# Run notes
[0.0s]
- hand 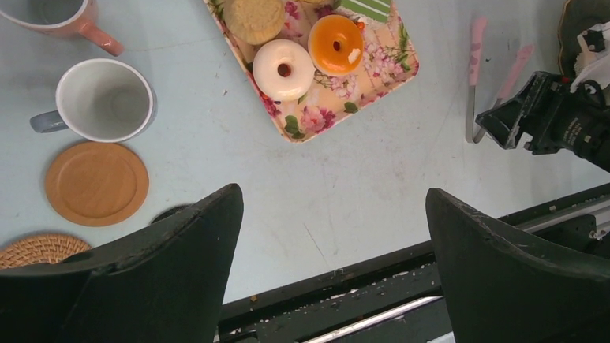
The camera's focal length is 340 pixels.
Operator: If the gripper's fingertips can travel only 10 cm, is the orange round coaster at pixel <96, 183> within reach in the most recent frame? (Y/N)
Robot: N
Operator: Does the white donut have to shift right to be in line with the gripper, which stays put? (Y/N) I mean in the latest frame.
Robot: Y
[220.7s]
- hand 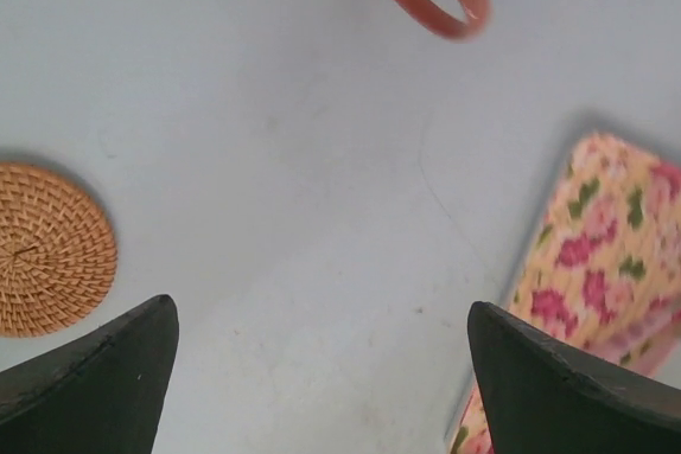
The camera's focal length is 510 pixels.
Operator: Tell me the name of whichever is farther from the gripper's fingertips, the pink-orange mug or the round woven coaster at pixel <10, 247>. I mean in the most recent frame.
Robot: the round woven coaster
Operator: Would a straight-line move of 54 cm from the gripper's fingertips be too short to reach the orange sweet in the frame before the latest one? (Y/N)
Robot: N
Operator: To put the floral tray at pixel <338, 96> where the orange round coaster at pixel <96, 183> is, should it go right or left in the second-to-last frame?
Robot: left
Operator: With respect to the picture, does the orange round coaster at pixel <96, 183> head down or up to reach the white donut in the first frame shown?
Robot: up
